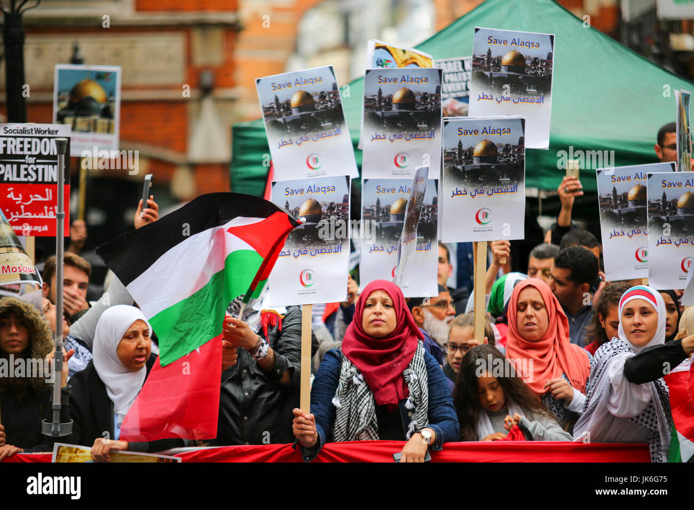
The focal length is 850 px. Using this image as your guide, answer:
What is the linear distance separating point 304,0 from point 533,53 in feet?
34.2

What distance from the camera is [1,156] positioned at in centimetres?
453

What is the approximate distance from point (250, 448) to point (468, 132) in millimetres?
1903

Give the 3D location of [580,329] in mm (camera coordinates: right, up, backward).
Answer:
(1297, -418, -4730)

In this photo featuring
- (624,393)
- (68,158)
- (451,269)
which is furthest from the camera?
(451,269)

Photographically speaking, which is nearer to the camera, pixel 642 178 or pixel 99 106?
pixel 642 178

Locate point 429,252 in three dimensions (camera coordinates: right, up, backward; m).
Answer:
(0.44, 0.02, -4.57)

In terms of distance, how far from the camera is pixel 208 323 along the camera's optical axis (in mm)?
3760

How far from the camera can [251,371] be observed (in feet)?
13.3

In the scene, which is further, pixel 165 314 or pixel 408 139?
pixel 408 139

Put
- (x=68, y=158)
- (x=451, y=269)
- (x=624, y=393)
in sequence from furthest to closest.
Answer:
(x=451, y=269) → (x=68, y=158) → (x=624, y=393)

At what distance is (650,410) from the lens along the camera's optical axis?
12.0ft

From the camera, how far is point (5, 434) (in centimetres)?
392

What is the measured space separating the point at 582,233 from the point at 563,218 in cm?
21

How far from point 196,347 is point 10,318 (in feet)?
3.48

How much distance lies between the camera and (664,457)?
362 cm

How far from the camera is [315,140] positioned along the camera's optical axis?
14.9 feet

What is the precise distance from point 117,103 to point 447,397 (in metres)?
4.17

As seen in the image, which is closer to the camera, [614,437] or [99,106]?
[614,437]

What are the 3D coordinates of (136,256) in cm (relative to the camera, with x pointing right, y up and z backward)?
(-93, -1, -375)

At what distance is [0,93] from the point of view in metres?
12.8

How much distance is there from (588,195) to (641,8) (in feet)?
19.8

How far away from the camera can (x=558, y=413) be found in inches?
158
